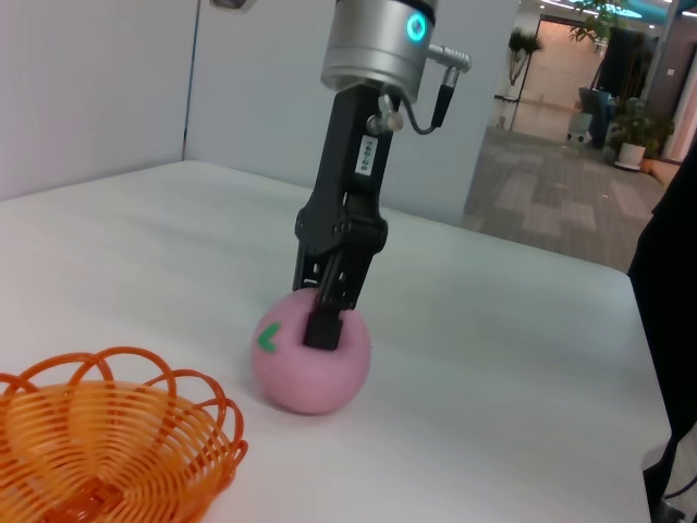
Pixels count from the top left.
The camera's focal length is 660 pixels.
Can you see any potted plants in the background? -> Yes, there are potted plants in the background at the upper right.
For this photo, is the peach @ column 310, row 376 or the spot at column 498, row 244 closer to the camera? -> The peach @ column 310, row 376.
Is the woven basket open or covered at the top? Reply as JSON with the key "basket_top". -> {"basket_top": "open"}
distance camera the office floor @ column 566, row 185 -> ~367.6 cm.
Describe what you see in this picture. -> A black and silver robot arm has its gripper on a round pink object with a green mark, on a white table beside an orange woven basket, with an office-like area behind.
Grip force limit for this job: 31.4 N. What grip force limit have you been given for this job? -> 31.4 N
